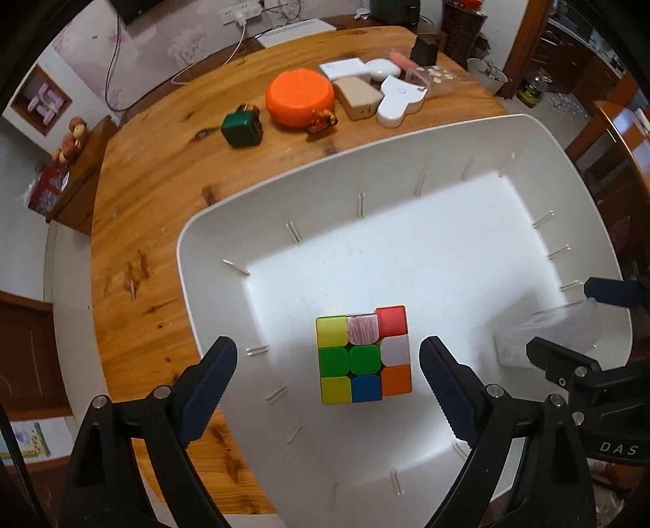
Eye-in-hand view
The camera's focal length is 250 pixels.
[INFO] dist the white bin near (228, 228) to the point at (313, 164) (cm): 6.9
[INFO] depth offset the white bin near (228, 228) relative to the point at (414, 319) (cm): -3.4
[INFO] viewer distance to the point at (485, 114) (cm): 23.4
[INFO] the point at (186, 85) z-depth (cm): 30.7
